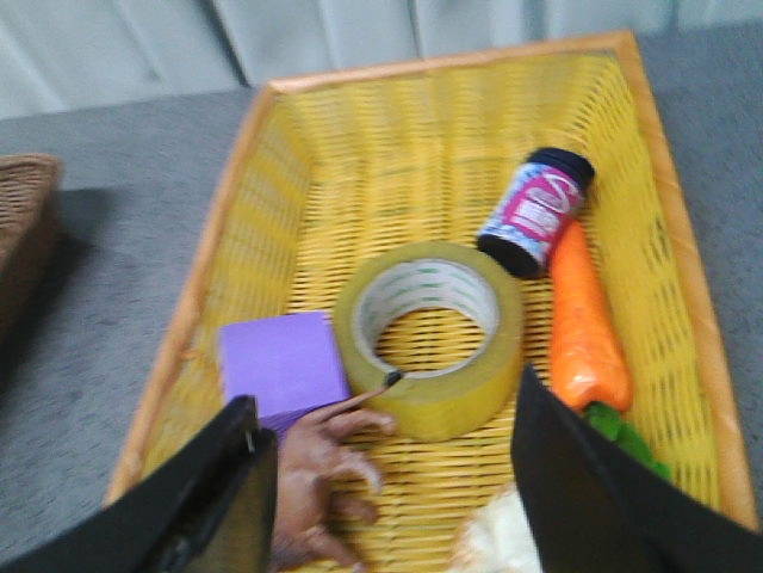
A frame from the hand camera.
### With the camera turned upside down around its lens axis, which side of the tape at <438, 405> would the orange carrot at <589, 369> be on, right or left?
Left.

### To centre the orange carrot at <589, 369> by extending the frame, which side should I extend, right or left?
Right.

